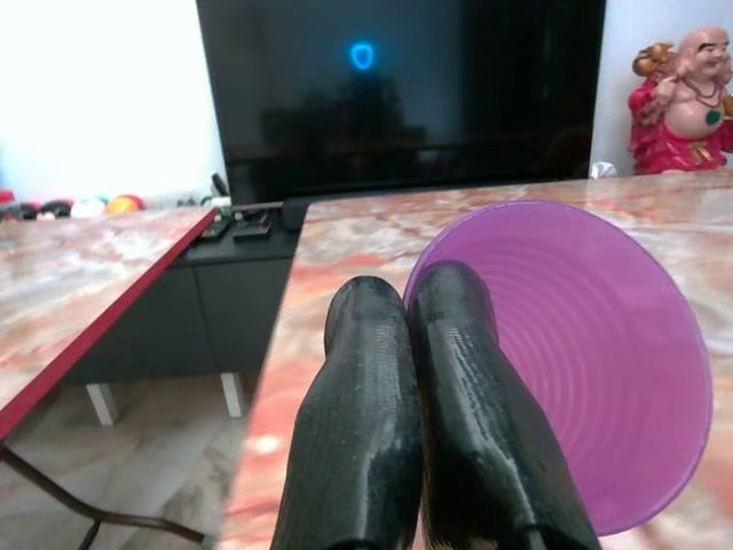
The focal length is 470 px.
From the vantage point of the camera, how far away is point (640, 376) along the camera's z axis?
4.83 inches

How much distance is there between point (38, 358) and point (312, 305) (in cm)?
24.4

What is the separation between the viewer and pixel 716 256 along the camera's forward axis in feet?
1.661

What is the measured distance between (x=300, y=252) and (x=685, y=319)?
55.1 centimetres

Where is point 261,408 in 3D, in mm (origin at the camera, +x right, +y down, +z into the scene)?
(-74, 93, 319)

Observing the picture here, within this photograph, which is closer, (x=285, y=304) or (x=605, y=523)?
(x=605, y=523)

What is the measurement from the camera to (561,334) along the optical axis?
139mm

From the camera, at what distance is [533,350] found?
142 millimetres

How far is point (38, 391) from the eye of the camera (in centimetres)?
37.1

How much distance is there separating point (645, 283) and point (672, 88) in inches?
55.06

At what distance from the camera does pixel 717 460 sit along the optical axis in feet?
0.815

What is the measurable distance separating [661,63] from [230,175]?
1.224 meters

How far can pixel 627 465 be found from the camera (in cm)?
11.1

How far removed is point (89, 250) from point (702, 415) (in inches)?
30.44

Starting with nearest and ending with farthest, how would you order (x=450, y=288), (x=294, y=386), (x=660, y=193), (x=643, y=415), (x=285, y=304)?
(x=450, y=288) → (x=643, y=415) → (x=294, y=386) → (x=285, y=304) → (x=660, y=193)

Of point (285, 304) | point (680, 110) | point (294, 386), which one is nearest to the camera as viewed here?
point (294, 386)

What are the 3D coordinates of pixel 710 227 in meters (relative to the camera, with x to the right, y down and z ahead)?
(0.446, -0.061, 0.599)

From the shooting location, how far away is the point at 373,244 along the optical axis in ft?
2.113

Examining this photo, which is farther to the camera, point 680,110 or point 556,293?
point 680,110

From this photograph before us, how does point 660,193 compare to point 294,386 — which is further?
point 660,193

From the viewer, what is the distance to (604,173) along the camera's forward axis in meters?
1.312

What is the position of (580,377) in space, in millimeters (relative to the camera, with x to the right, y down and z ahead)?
(62, 30, 134)

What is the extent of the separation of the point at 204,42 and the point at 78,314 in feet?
3.113
